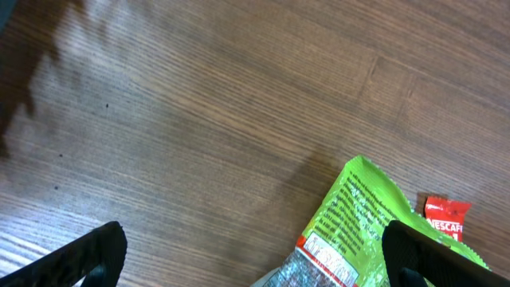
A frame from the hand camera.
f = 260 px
1. The red sachet: which way does the green packet have to move to get there, right or left?
right
2. Is the red sachet located up or down from the green packet, as seen in the picture?
up
